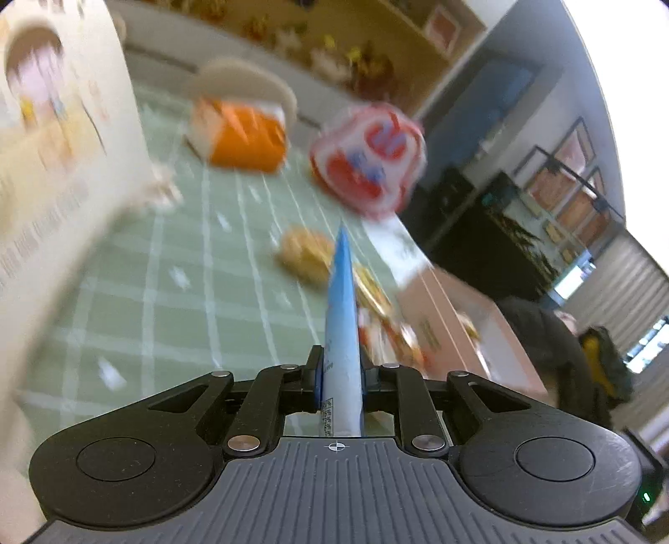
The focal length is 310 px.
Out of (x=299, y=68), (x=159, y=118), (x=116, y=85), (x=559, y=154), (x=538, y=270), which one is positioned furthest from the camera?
(x=559, y=154)

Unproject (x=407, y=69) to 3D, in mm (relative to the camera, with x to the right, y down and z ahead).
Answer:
(385, -1111, 1373)

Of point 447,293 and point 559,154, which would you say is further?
point 559,154

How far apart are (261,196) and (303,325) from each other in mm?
222

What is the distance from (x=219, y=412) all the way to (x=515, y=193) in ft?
8.314

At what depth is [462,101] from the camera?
260.5 cm

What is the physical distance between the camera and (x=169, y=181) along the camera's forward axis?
0.307 meters

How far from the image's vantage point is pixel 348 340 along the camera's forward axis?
0.124m

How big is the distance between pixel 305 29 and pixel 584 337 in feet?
8.057

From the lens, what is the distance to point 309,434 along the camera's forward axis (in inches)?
7.80

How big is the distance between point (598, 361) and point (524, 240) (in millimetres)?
1012

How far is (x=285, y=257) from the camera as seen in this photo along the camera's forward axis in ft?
1.047

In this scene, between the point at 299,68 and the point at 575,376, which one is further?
the point at 299,68

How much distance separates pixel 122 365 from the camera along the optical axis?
15.0 cm

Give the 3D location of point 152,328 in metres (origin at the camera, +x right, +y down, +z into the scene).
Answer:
(-0.122, 0.034, 0.183)

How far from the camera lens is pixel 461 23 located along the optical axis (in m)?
1.112

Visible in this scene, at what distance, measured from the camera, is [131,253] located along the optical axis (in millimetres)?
212
